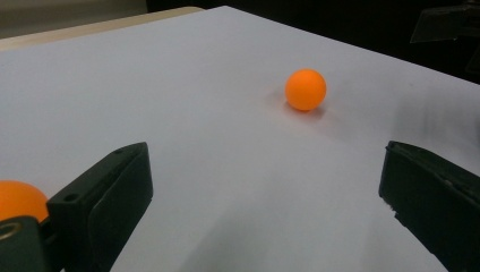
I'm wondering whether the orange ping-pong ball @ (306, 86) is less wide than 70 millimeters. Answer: yes
